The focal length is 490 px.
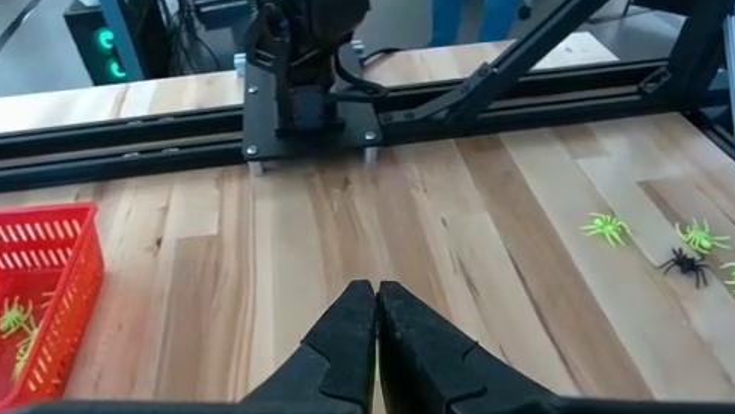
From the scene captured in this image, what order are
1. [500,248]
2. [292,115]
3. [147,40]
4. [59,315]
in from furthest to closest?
[147,40]
[292,115]
[500,248]
[59,315]

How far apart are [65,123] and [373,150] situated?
0.347 meters

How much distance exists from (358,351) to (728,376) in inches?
12.71

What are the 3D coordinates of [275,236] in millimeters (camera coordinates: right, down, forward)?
(-74, 24, 389)

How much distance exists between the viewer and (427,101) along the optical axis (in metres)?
0.510

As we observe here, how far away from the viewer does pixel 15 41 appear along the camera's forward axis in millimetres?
2723

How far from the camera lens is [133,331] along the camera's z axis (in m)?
0.325

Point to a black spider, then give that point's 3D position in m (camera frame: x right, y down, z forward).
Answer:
(682,262), at (0.225, 0.040, 0.362)

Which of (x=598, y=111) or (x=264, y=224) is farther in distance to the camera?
(x=598, y=111)

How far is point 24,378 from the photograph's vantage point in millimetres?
241

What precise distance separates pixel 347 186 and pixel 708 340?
278mm

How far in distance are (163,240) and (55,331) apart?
0.393 ft

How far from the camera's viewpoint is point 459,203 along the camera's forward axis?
41.3 cm

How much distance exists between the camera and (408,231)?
390mm

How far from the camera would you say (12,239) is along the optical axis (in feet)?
1.129

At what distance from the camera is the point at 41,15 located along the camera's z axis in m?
2.992

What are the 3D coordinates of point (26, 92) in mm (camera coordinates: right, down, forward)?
(-1684, -564, 2299)

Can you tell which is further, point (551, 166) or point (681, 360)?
point (551, 166)
